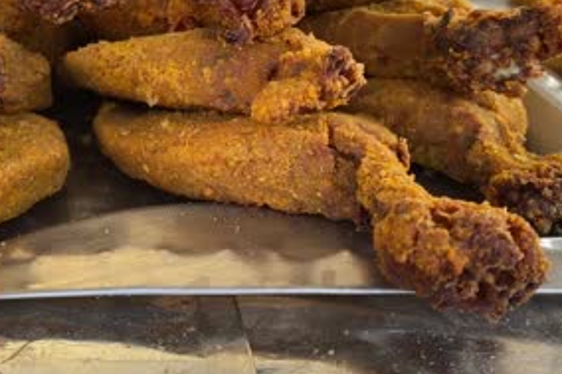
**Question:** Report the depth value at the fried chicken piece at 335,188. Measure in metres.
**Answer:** 0.422

